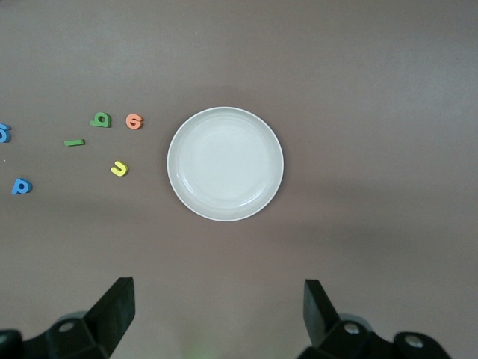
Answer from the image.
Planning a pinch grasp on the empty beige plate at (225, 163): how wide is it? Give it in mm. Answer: 200 mm
